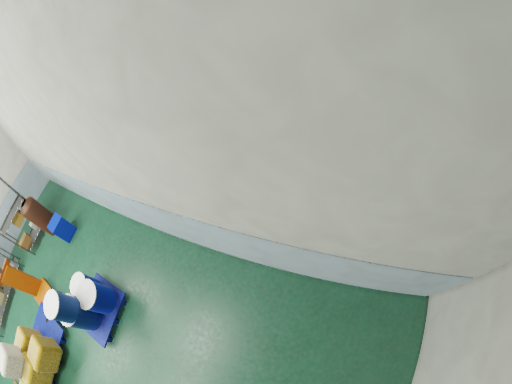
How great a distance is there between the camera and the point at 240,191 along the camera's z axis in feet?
3.979

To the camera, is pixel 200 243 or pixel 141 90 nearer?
pixel 141 90

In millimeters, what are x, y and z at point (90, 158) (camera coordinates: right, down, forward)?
(-1523, -308, 1636)

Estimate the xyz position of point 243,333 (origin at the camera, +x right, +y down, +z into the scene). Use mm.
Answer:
(-137, 1551, 2095)

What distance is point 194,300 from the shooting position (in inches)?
93.22

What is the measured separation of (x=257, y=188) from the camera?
1128 millimetres

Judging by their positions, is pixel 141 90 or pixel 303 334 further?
pixel 303 334

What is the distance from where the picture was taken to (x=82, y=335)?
211.8 cm

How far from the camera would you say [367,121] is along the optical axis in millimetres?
588

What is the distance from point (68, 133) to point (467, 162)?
2.498 metres

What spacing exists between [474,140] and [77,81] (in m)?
1.714

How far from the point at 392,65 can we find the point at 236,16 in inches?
16.19

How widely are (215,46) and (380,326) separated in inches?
108.91

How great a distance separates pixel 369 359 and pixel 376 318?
482mm

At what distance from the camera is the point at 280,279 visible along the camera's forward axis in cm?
239.0

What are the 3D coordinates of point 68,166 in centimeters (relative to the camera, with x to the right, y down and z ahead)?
(-251.7, -34.2, 222.6)

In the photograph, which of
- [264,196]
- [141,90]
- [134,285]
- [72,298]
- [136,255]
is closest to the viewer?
[141,90]

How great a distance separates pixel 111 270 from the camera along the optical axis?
2694 mm

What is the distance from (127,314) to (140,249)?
0.966 m

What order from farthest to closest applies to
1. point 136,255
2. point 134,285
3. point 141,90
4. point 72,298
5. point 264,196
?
point 136,255, point 134,285, point 72,298, point 264,196, point 141,90

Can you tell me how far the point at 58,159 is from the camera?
2.177m

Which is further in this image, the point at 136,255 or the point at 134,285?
the point at 136,255

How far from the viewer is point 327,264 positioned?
179.4cm
